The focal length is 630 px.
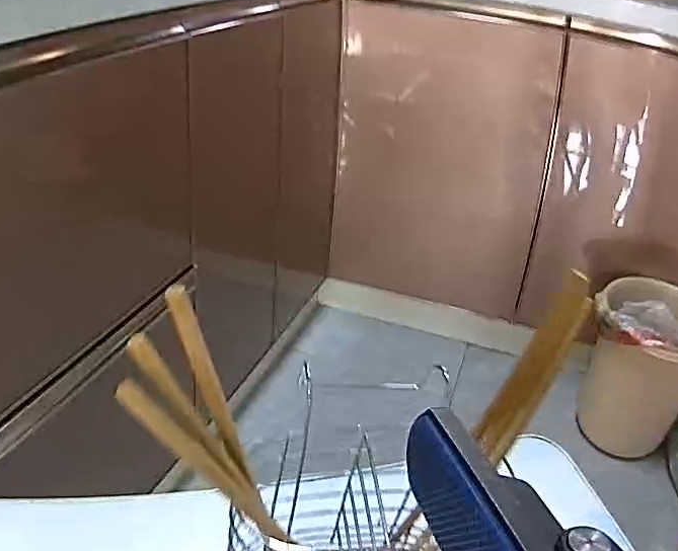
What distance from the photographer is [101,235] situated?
606 mm

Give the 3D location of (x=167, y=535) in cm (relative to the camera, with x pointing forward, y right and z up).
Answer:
(41.0, -11.4, -18.9)

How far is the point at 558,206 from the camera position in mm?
1223

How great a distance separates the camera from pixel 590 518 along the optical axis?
1.514ft

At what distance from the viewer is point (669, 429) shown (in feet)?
3.717

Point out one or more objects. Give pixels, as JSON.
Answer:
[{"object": "wire utensil rack", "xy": [342, 546]}]

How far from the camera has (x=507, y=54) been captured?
3.680 feet

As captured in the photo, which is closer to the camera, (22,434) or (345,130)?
(22,434)

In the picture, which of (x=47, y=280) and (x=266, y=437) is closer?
(x=47, y=280)

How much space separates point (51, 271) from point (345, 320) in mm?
995

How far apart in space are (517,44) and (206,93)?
2.183 ft

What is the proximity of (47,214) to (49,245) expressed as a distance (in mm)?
32

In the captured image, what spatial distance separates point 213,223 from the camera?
0.849 m

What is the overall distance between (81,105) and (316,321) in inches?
39.49

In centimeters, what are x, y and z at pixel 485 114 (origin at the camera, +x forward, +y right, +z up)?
(119.1, 30.1, 30.7)

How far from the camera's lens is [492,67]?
3.750 ft

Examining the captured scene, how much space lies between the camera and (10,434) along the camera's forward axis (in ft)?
1.733

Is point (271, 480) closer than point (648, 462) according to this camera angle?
Yes
